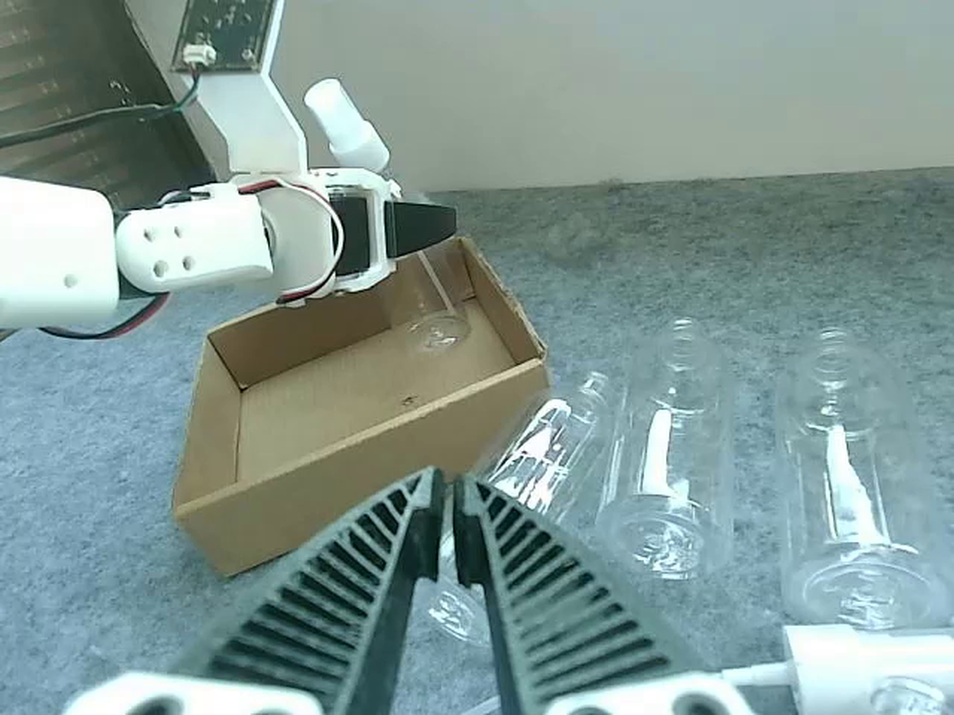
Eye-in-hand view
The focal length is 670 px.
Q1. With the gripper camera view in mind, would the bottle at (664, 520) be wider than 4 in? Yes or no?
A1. No

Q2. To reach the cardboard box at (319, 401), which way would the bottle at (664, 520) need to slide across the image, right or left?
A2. Left

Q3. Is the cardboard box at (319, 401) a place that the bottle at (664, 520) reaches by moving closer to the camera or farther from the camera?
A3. Farther

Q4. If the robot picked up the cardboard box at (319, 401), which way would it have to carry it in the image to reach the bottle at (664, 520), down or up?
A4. Down

